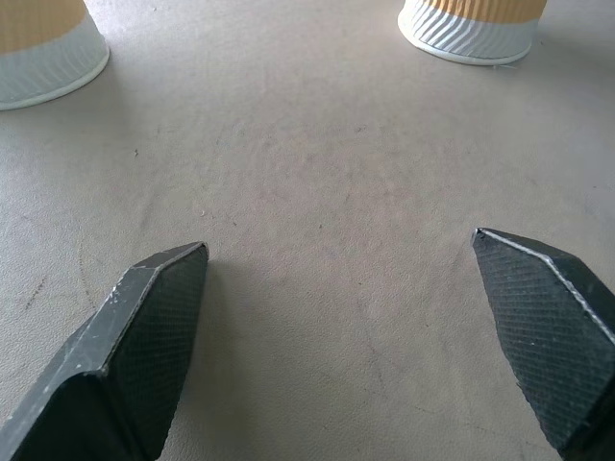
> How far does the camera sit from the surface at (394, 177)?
5.0 inches
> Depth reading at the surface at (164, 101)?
5.8 inches
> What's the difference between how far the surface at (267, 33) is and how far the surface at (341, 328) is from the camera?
3.6 inches
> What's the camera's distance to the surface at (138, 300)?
2.6 inches
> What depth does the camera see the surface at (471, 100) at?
6.3 inches
